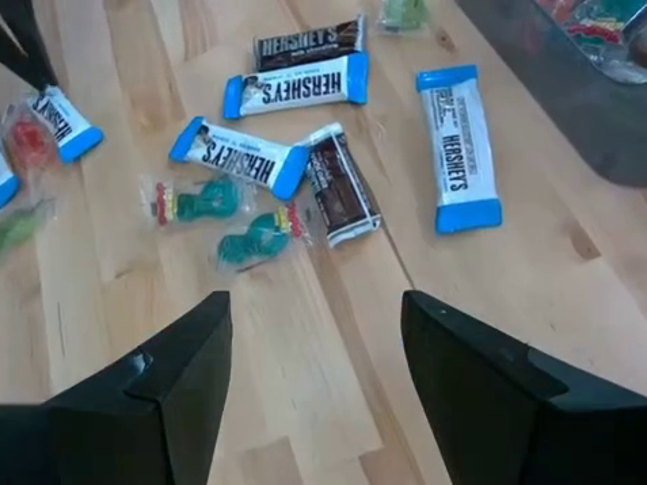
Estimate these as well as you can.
So how far away from us is pixel x=628, y=386 in this picture?
202 millimetres
So how far away from us is pixel x=200, y=380 in this picture?
72 millimetres
So how far away from us is pixel x=587, y=125 in this picture?
218 millimetres
So how far away from us is pixel x=318, y=397 in this picture?
225 millimetres
So how far away from us is pixel x=225, y=213 in this picture?
268 millimetres
